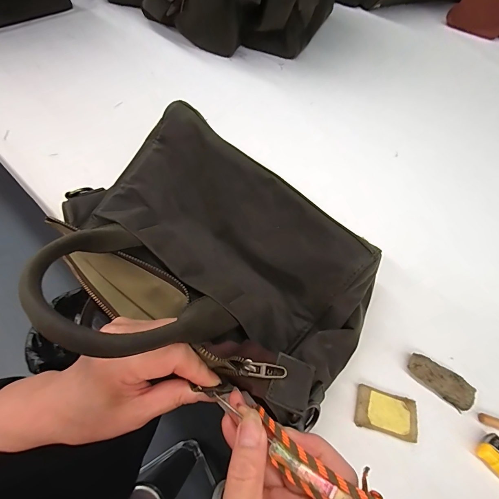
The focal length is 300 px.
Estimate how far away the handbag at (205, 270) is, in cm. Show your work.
Opposite edges: (65, 195), (359, 342)
True size ~ 25.5 cm
Apparent size = sqrt((359 - 65)**2 + (342 - 195)**2) = 329 px
Depth = focal length * true size / apparent size = 300 * 25.5 / 329 = 23.3 cm
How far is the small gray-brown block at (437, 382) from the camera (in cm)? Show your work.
Opposite edges: (408, 357), (473, 403)
True size ~ 6.9 cm
Apparent size = sqrt((473 - 408)**2 + (403 - 357)**2) = 80 px
Depth = focal length * true size / apparent size = 300 * 6.9 / 80 = 25.9 cm
